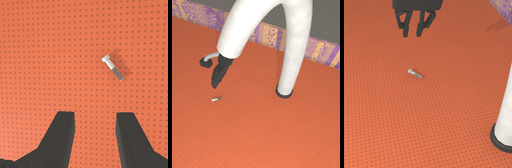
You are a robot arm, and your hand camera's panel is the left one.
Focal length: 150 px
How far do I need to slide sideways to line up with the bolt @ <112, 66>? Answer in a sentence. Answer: To line the gripper up with the bolt @ <112, 66>, it needs to move 3 centimetres right.
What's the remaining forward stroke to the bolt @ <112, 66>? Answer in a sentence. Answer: Ignoring sideways offset, the bolt @ <112, 66> is ahead of the fingertips along the approach axis by 18 centimetres.
